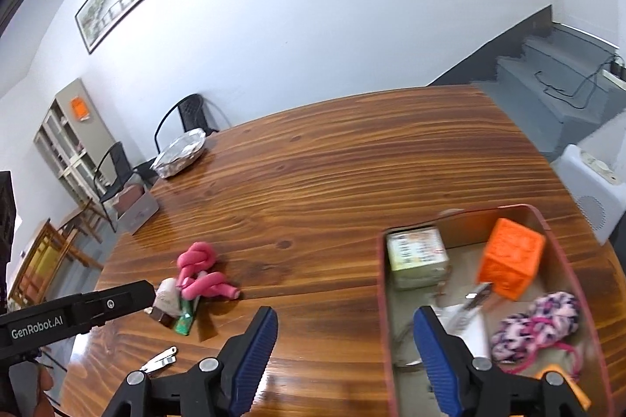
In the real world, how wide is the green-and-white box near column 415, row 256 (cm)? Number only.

5.5

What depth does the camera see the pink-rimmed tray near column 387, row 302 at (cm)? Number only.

23.0

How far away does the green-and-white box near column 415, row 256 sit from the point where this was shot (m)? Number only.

0.244

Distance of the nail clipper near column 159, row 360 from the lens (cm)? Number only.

27.2

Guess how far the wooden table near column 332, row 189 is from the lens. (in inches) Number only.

16.4

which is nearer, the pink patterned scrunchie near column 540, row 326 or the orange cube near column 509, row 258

pink patterned scrunchie

